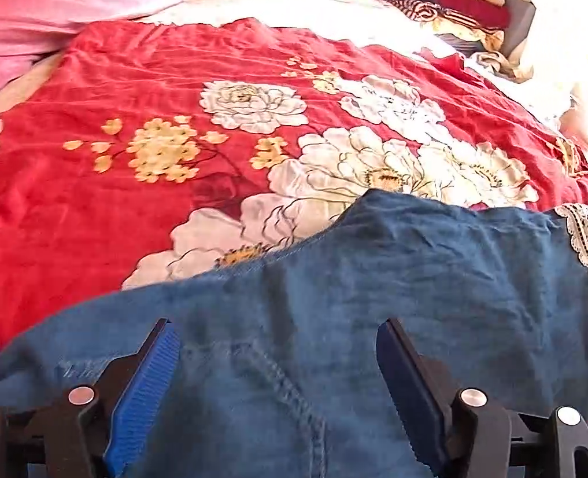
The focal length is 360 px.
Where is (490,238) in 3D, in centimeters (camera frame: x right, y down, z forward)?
(15.6, 0.0, 25.4)

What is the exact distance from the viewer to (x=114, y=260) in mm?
205

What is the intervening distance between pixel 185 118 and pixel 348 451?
0.305m

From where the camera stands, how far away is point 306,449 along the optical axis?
14.6 centimetres

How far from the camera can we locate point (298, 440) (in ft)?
0.482

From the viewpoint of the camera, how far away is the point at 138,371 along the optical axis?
0.080 m

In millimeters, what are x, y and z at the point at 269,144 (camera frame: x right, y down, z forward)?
(-22, -84, 309)

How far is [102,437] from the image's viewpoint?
6.0cm

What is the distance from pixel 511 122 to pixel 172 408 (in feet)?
1.725

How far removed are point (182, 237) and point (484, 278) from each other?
210mm

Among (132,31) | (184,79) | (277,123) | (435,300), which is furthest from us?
(132,31)

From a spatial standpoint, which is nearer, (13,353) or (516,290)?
(13,353)

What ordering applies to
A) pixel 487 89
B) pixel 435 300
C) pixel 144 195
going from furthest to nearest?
pixel 487 89
pixel 144 195
pixel 435 300

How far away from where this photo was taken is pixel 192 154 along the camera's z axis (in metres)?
0.287

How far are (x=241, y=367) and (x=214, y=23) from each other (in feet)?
2.495

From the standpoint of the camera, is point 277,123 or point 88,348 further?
point 277,123

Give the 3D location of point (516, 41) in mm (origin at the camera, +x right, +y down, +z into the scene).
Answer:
(1224, -1057, 1435)

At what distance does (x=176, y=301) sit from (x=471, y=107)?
505 millimetres

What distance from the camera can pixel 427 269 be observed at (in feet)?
0.730

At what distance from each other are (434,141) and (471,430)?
0.377 meters

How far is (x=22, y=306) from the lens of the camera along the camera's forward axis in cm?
16.6

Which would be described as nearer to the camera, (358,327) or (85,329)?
(85,329)

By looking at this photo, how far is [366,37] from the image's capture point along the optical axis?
661mm
